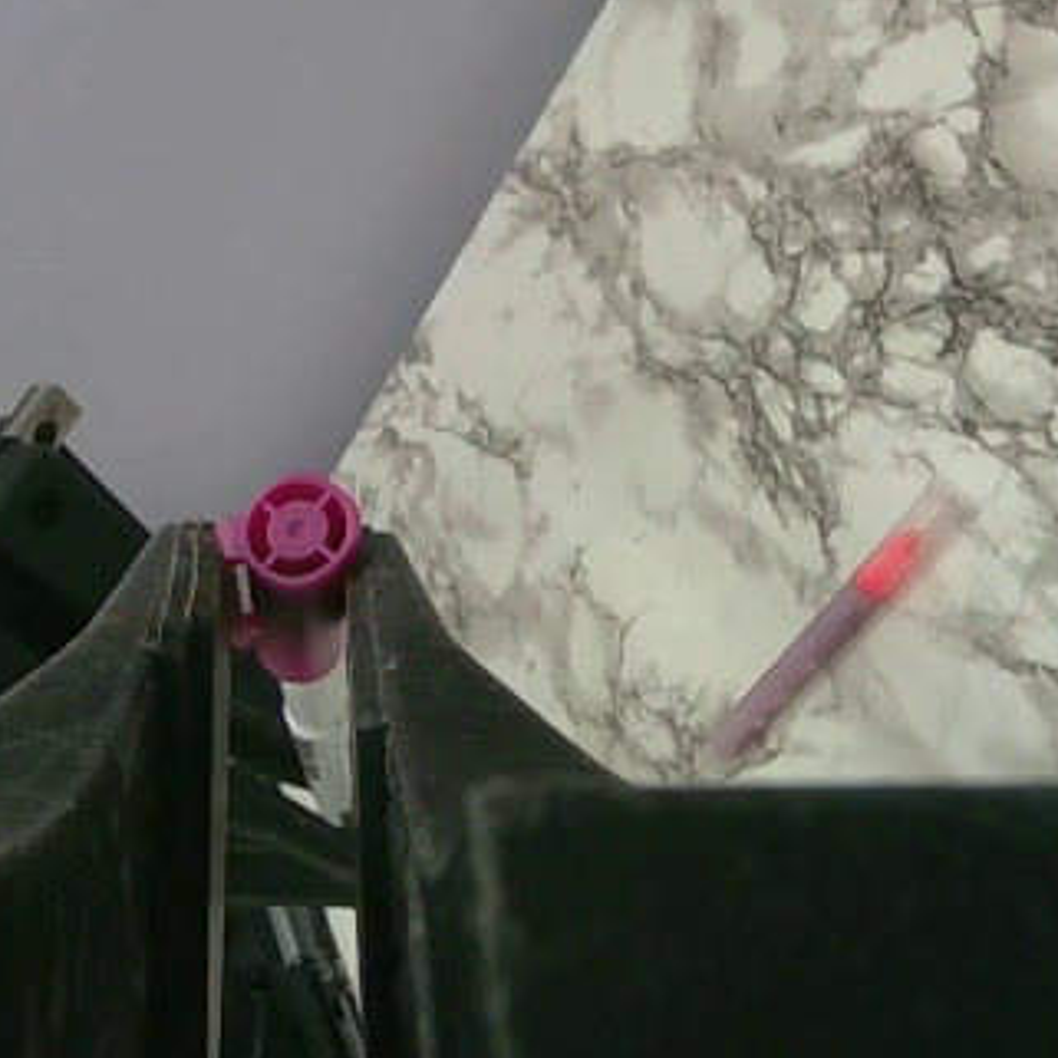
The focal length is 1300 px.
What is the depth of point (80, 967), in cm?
6.1
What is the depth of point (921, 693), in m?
0.39
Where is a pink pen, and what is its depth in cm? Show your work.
Pixel: (934, 519)
Edge pixels: (712, 763), (954, 497)
Size in pixels = √((954 − 712)² + (763 − 497)²) = 360 px
Physical size ≈ 12.1 cm
Depth = focal length × physical size ÷ size in pixels = 1300 × 12.1 ÷ 360 = 43.7 cm
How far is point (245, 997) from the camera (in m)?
0.60
